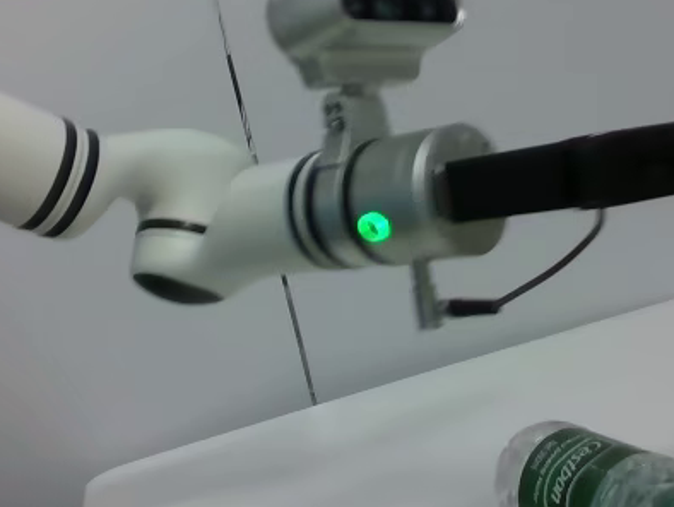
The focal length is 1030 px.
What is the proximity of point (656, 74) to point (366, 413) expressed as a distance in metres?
0.395

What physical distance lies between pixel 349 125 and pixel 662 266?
53.8 cm

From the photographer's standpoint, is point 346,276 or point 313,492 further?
point 346,276

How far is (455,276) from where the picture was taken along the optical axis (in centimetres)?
90.3

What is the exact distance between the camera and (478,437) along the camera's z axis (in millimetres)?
700

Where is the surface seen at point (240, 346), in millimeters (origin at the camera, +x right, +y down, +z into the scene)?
(-81, 78, 877)

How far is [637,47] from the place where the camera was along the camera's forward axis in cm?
89.9

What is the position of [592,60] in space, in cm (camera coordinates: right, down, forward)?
(22.3, -16.8, 89.5)

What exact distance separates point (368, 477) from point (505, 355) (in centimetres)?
24.1

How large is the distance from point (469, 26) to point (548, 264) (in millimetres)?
220

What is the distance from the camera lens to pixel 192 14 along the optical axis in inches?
32.91

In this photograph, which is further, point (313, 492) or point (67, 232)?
point (313, 492)

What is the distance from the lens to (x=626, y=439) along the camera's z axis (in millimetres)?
639

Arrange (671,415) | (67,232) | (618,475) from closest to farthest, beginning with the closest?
(618,475) < (67,232) < (671,415)

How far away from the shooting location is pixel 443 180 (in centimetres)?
43.5

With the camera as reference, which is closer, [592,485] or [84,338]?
[592,485]

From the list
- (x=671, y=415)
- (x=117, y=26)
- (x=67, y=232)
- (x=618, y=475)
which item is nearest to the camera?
(x=618, y=475)

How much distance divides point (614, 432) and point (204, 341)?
0.362 meters

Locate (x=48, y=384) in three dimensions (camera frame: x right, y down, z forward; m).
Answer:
(-0.233, 0.105, 0.853)

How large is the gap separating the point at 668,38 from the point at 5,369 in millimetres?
626

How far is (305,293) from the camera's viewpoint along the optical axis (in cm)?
88.5

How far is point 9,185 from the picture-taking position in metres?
0.510

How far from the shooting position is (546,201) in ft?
1.327
